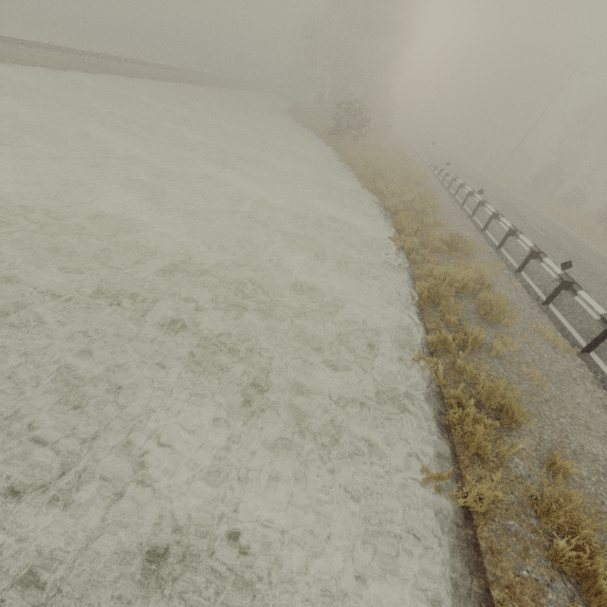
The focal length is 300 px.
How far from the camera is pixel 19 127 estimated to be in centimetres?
1186

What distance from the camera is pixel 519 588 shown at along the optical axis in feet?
10.3

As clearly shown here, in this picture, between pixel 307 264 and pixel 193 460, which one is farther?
pixel 307 264

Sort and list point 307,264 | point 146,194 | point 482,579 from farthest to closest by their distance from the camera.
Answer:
point 146,194 → point 307,264 → point 482,579

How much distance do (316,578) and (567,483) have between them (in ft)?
12.1

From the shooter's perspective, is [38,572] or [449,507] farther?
[449,507]

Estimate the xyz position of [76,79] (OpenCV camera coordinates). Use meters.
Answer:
(-16.40, -16.19, 21.91)

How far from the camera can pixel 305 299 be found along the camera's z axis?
711cm

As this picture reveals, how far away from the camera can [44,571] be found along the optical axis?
2752 millimetres

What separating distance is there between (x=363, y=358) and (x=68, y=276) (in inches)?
234

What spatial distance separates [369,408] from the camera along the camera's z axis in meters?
4.96

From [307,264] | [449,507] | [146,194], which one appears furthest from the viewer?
[146,194]

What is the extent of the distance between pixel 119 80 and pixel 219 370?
108 ft

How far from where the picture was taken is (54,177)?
30.0 feet

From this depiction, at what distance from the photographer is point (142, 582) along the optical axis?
2836 millimetres

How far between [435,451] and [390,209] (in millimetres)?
11121

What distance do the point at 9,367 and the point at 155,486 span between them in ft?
8.92

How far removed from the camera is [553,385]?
588 cm

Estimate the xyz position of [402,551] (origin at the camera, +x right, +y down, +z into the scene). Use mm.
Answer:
(1130, 2828, 3461)

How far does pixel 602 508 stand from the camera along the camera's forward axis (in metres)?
4.00

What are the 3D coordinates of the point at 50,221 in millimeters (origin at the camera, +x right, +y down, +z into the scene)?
(-6041, -1961, 7254)

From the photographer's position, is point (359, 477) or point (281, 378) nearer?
point (359, 477)
